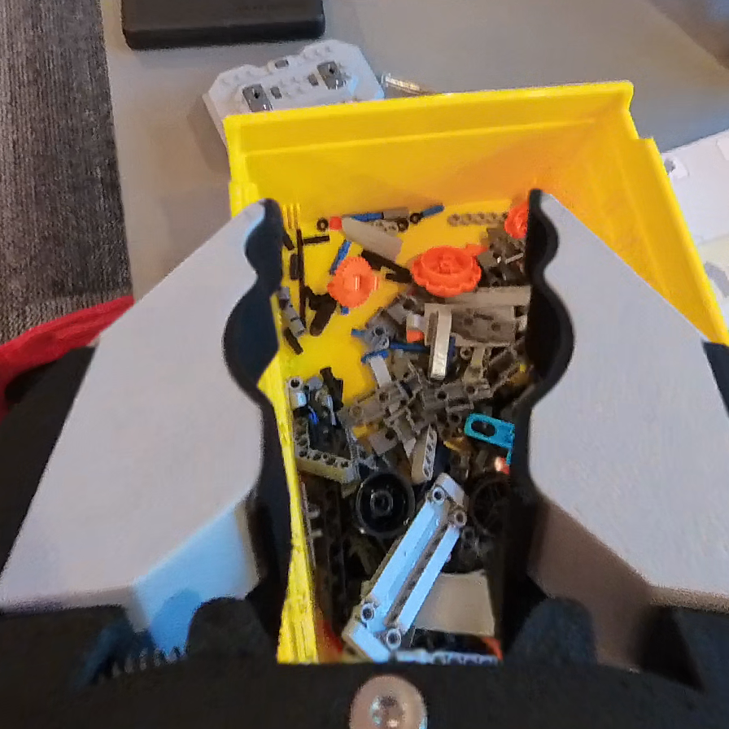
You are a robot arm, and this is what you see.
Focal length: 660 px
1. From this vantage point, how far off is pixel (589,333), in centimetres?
9.2 cm
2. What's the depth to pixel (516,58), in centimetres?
43.6 cm
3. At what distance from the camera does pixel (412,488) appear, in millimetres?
354 mm
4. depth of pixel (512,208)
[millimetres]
396 mm
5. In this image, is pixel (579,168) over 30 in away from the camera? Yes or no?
no
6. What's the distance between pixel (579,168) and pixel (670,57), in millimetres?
172 mm
